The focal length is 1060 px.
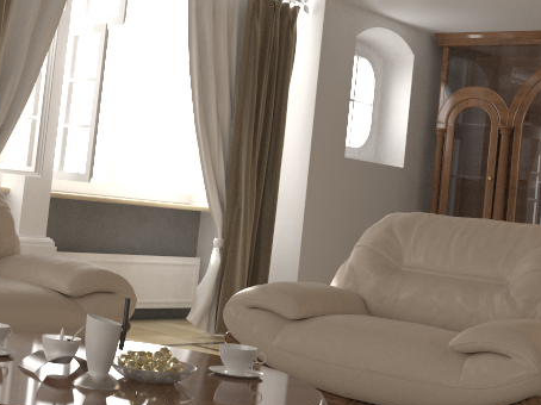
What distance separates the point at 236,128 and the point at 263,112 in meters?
0.32

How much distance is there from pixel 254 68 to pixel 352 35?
3.40ft

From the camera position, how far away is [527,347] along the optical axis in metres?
3.41

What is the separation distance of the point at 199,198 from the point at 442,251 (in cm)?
353

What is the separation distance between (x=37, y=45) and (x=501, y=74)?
3.81m

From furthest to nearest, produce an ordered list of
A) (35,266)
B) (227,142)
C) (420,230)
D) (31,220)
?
(227,142) → (31,220) → (420,230) → (35,266)

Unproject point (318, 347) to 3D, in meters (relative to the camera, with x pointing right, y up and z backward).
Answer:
(0.17, -0.52, -3.85)

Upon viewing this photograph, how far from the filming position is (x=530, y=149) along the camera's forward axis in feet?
25.2

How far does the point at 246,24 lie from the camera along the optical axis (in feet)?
21.6

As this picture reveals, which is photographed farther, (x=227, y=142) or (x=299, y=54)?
(x=299, y=54)

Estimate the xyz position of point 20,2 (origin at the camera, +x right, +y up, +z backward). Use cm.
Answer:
(-127, 102, -528)

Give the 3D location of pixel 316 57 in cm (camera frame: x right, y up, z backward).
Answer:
(31, 97, -706)

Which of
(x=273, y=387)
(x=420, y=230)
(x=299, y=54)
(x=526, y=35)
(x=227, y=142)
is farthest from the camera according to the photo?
(x=526, y=35)

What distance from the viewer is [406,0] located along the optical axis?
7.01m

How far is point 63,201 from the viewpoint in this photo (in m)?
6.54

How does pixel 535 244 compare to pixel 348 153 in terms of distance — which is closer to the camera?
pixel 535 244

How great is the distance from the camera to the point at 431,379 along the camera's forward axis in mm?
3563

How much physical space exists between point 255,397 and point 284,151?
15.3 ft

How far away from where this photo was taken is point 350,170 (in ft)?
24.4

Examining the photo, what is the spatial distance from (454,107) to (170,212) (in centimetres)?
232

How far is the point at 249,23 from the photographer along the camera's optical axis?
6.61m

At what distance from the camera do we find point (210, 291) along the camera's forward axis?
6.58 meters

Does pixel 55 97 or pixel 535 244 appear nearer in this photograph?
pixel 535 244
